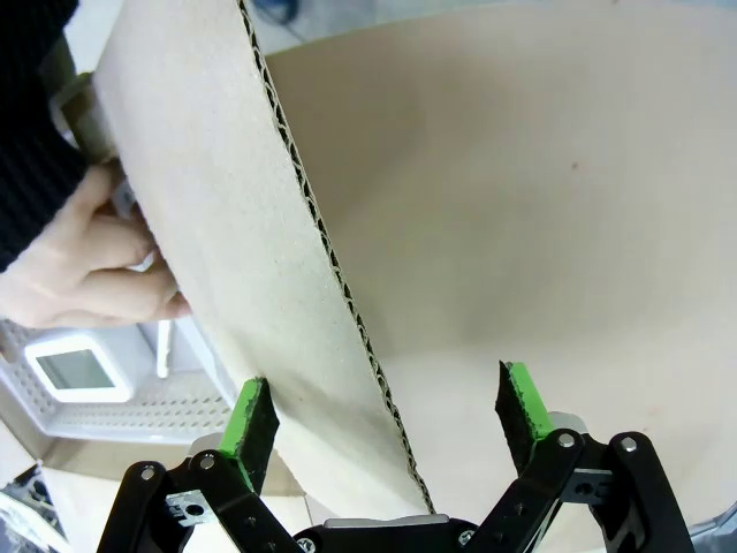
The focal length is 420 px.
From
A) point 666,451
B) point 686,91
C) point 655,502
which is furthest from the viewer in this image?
point 666,451

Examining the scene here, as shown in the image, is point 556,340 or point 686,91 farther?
point 556,340

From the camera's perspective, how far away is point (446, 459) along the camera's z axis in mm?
346

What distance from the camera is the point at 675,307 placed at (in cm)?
24.0

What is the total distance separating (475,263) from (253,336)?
15.6 centimetres

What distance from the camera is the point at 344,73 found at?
0.209 meters

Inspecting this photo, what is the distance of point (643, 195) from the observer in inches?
8.30

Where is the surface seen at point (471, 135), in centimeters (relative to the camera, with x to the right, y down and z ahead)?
(5.6, -8.2, 21.6)

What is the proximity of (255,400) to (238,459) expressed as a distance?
31 millimetres

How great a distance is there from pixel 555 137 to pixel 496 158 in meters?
0.036

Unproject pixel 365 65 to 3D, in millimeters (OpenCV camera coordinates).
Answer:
(-2, -119, 205)

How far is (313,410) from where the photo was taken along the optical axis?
14.7 cm

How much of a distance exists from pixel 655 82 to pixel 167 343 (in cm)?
39.7

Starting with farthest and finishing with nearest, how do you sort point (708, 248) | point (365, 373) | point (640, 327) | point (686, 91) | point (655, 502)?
point (640, 327)
point (708, 248)
point (686, 91)
point (365, 373)
point (655, 502)

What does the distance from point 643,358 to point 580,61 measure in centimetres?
21.5

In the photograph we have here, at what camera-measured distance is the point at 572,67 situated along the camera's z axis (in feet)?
0.611

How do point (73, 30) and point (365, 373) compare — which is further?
point (73, 30)

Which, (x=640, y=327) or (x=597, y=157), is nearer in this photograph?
(x=597, y=157)

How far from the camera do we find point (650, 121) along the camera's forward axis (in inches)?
7.45

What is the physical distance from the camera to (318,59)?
20.7 cm

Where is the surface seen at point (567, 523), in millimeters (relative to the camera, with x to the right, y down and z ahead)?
(226, 273, 385)

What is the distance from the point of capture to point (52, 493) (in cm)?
32.0

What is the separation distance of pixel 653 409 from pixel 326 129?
1.100 feet
